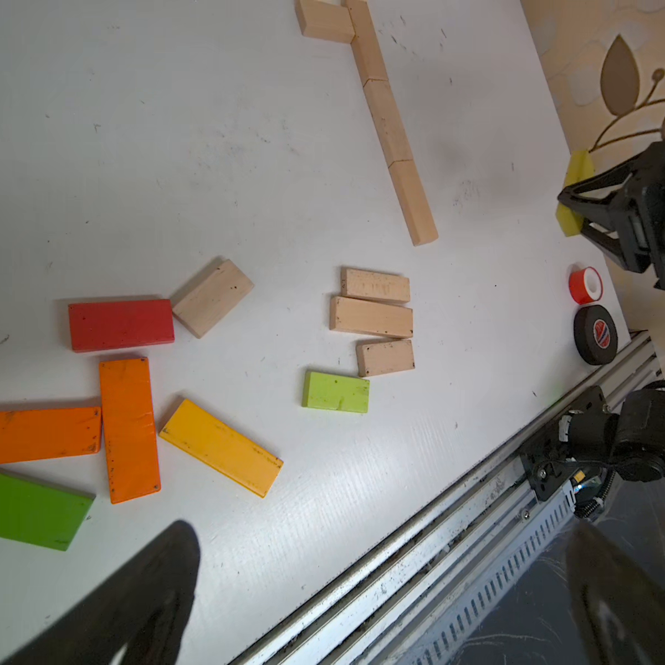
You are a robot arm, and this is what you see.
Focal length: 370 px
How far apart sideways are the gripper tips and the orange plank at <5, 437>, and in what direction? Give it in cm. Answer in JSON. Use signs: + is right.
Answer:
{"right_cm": -22.5}
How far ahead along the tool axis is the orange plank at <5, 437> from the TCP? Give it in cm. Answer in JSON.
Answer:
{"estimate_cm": 10.8}
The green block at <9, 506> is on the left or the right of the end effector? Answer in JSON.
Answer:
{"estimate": "left"}
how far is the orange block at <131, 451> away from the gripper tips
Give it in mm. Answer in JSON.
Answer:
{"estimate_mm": 231}
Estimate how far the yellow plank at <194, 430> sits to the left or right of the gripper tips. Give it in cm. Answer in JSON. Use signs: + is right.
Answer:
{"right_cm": -13.7}
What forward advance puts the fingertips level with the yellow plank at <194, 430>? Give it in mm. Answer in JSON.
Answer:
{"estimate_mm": 148}
